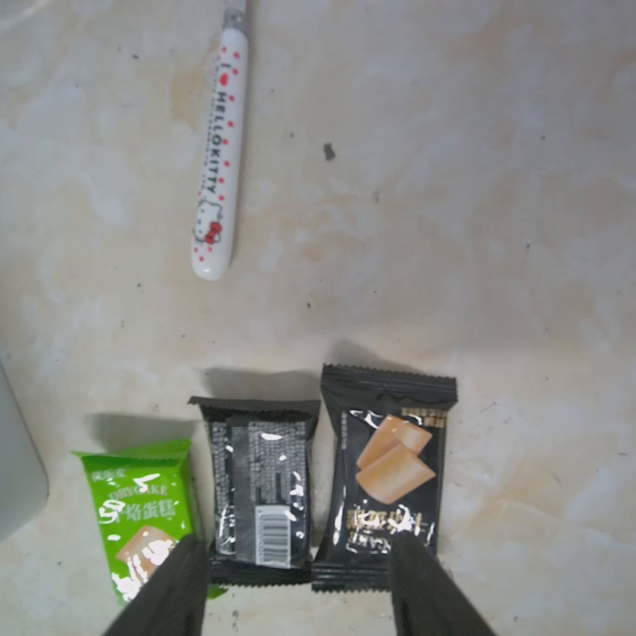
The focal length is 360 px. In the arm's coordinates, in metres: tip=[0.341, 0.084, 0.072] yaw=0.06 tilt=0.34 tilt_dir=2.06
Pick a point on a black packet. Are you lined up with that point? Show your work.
Black packet: pixel (390, 465)
Spot straight below the gripper: (322, 433)
Gap right in the picture ≈ 0.028 m
Gap up in the picture ≈ -0.005 m
Picture right, in the arm's axes = (cos(yaw), sin(yaw)) = (cos(0.06), sin(0.06)) = (0.998, 0.060)
Picture up, in the arm's axes = (-sin(yaw), cos(yaw)) = (-0.060, 0.998)
Move = gap right × picture right + gap up × picture up = 0.028 × (0.998, 0.060) + (-0.005) × (-0.060, 0.998) = (0.028, -0.003) m
New position = tip + move = (0.341, 0.084) + (0.028, -0.003) = (0.369, 0.081) m
Length of the move = √(0.028² + (-0.003)²) = 0.028 m
Lined up (within 0.02 m)? 0.028 ≥ 0.02, so no
